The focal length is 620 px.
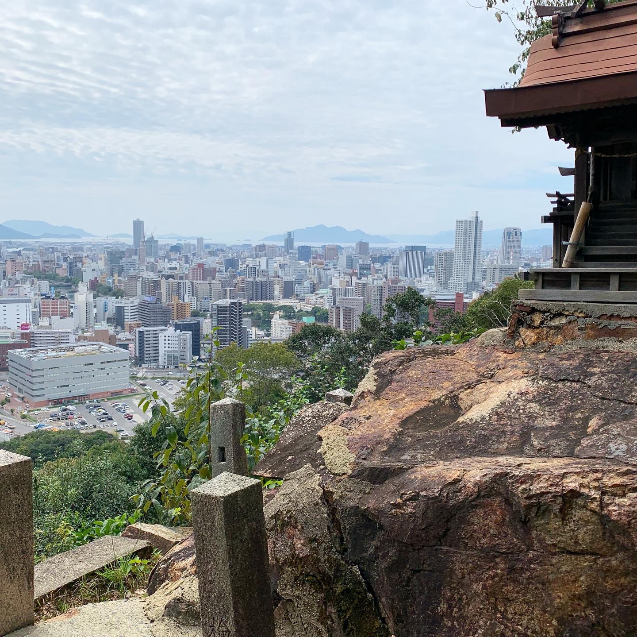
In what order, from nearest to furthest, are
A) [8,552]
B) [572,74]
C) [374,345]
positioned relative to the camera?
1. [8,552]
2. [572,74]
3. [374,345]

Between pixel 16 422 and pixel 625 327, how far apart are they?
50643 mm

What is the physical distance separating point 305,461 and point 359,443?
27cm

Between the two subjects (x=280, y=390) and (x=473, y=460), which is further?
(x=280, y=390)

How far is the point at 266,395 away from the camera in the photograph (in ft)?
61.5

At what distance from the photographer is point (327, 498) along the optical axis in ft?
7.07

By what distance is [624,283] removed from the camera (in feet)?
9.80

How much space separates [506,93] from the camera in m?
3.63

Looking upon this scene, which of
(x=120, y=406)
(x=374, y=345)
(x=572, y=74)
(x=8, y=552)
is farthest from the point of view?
(x=120, y=406)

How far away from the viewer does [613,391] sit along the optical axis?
2254 mm

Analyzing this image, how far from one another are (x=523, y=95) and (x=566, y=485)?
266 centimetres

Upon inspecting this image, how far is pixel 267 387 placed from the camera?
62.7ft

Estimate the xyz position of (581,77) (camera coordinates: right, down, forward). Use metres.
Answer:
(1.51, -1.38, 3.53)

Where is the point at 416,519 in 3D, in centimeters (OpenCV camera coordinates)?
(30, 61, 188)

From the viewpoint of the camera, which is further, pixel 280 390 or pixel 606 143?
pixel 280 390

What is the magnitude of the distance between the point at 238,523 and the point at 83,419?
52184mm

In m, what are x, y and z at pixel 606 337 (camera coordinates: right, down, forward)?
(1.29, 0.09, 2.78)

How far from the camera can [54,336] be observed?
2827 inches

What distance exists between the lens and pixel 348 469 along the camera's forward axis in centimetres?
220

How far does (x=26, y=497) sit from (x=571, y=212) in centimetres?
407

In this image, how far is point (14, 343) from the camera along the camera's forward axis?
6750cm

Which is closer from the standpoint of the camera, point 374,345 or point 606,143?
point 606,143

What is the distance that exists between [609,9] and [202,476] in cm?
373
